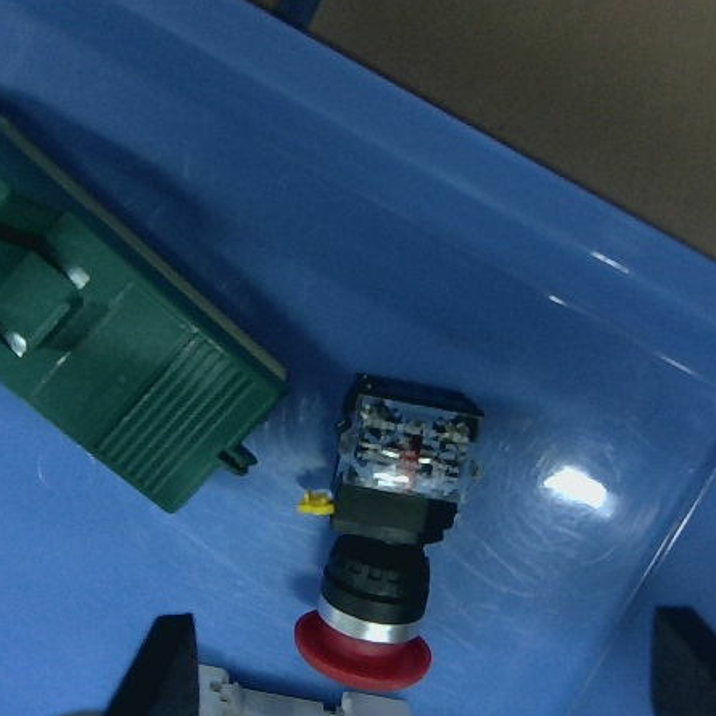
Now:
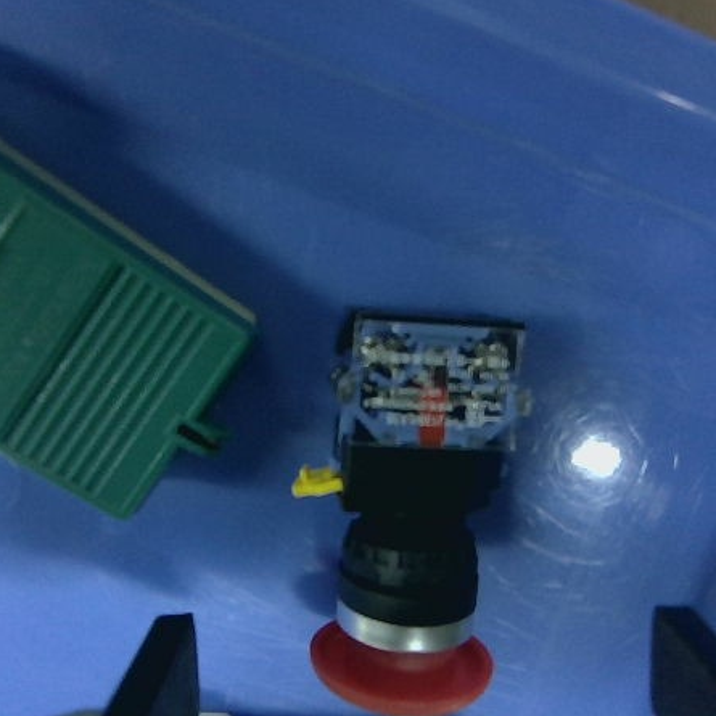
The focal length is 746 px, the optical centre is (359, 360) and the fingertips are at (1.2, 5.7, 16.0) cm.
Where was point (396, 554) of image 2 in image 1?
[367, 567]
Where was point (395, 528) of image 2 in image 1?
[369, 547]
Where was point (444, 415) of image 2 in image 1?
[415, 471]
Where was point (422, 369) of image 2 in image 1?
[403, 435]
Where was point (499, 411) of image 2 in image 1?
[457, 473]
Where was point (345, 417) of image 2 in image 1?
[342, 461]
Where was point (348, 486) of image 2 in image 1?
[338, 511]
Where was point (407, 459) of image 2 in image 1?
[384, 499]
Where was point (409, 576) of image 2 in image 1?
[375, 585]
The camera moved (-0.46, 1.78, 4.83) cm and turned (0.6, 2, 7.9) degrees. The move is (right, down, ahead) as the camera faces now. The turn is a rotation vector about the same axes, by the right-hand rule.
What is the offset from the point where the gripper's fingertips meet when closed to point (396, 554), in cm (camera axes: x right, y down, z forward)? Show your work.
Match in image 1: (367, 567)
Lens distortion: small
Corrected for the turn = (367, 567) rotated by (-0.6, -2, -7.9) degrees = (370, 574)
Shift in x = 370 - 396 = -26 px
Pixels from centre = 370 - 359 = 11 px
Depth = (focal length * move right - pixels from centre * move ahead) / shift = (746 * (-0.46) - 11 * 4.83) / (-26) = (-343.16 - 53.13) / (-26) = -396.29 / (-26) = 15.2 cm
Right of the camera = (x - centre x) * depth / focal length = (396 - 359) * 15.2 / 746 = 0.8 cm
Down from the camera = (y - centre y) * depth / focal length = (554 - 360) * 15.2 / 746 = 4.0 cm
From the fingertips = (right, down, depth) - fingertips = (0.8, 4.0, 15.2) - (1.2, 5.7, 16.0) = (-0.4, -1.7, -0.8) cm
Between the fingers? no
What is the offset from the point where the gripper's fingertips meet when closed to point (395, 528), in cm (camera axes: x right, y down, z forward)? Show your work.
Match in image 1: (369, 547)
Lens distortion: small
Corrected for the turn = (369, 547) rotated by (-0.6, -2, -7.9) degrees = (369, 554)
Shift in x = 369 - 395 = -26 px
Pixels from centre = 369 - 359 = 10 px
Depth = (focal length * move right - pixels from centre * move ahead) / shift = (746 * (-0.46) - 10 * 4.83) / (-26) = (-343.16 - 48.3) / (-26) = -391.46 / (-26) = 15.1 cm
Right of the camera = (x - centre x) * depth / focal length = (395 - 359) * 15.1 / 746 = 0.7 cm
Down from the camera = (y - centre y) * depth / focal length = (528 - 360) * 15.1 / 746 = 3.4 cm
From the fingertips = (right, down, depth) - fingertips = (0.7, 3.4, 15.1) - (1.2, 5.7, 16.0) = (-0.5, -2.3, -0.9) cm
Between the fingers? no
